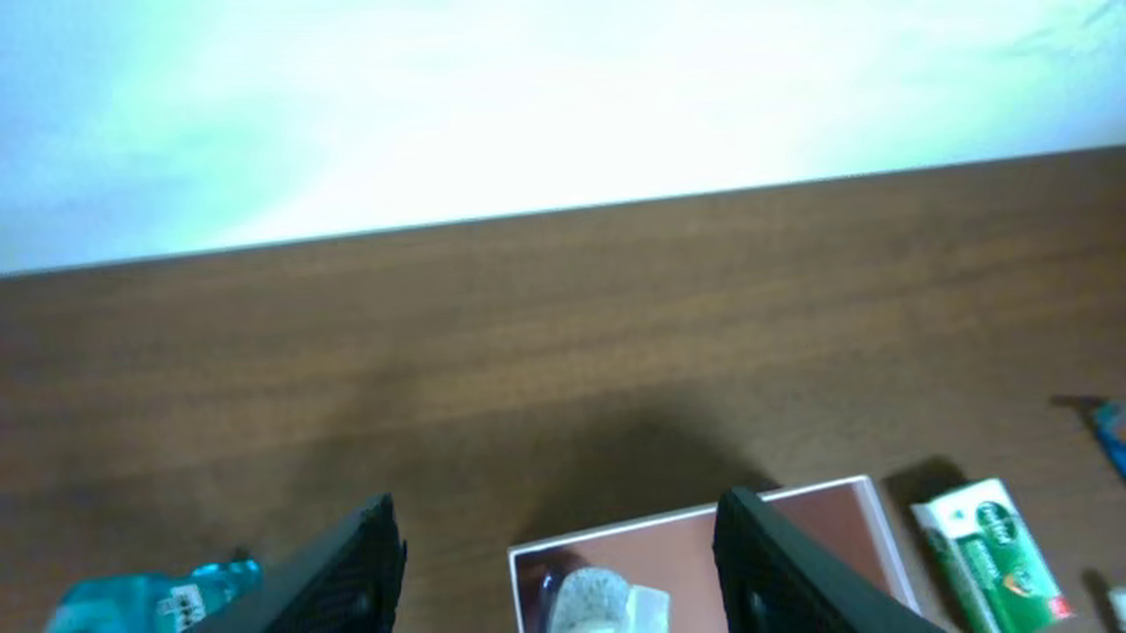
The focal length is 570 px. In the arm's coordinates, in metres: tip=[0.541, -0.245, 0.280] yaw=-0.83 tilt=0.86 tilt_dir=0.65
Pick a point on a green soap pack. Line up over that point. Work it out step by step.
Green soap pack: pixel (979, 537)
Where the gripper would land: (517, 543)
Error right in the picture ≈ 0.292 m
Error up in the picture ≈ 0.005 m
Picture right, in the arm's axes = (cos(yaw), sin(yaw)) = (cos(-0.83), sin(-0.83)) = (0.675, -0.738)
Picture up, in the arm's axes = (-sin(yaw), cos(yaw)) = (0.738, 0.675)
Move = error right × picture right + error up × picture up = 0.292 × (0.675, -0.738) + 0.005 × (0.738, 0.675) = (0.201, -0.212) m
Goal = tip + move = (0.541, -0.245) + (0.201, -0.212) = (0.742, -0.457) m
Distance to move = √(0.201² + (-0.212)²) = 0.292 m
Already lined up (within 0.02 m)? 0.292 ≥ 0.02, so no
